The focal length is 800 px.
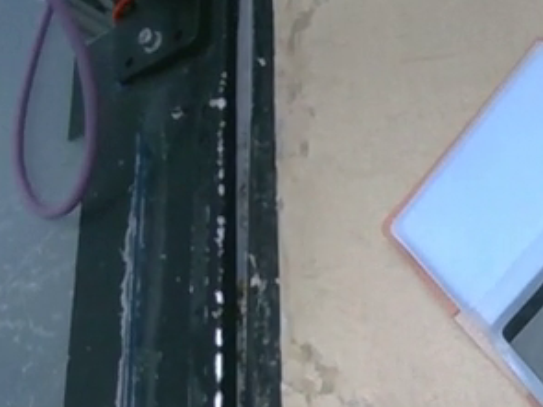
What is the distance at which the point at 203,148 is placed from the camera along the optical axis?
0.452 m

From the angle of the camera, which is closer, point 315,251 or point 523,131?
point 523,131

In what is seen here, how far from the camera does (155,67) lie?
1.628 ft

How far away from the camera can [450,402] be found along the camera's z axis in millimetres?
295

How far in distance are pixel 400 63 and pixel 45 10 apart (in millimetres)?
317

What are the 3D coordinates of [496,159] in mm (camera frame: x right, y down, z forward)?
(84, -18, 296)

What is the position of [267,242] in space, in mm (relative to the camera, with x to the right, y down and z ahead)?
(0, 19, 398)

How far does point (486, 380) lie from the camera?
0.940ft

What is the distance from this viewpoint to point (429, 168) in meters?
0.341

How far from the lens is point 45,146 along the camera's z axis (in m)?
0.557

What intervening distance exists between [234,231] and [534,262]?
18.1cm

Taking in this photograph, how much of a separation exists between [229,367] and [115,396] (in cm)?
7.2

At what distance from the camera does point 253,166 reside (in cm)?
42.5

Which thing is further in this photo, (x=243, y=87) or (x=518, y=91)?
(x=243, y=87)

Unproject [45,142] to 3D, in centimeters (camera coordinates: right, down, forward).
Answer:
(-13.5, -3.6, 55.8)

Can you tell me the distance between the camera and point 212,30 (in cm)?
48.1

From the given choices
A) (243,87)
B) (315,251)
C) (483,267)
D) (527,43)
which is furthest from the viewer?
(243,87)

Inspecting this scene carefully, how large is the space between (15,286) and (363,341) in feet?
0.870

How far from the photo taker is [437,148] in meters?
0.342

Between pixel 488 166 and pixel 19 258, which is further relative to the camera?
pixel 19 258

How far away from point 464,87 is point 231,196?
0.460ft

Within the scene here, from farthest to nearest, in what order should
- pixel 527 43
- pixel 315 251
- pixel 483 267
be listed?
pixel 315 251 → pixel 527 43 → pixel 483 267

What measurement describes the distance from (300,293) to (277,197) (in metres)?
0.055
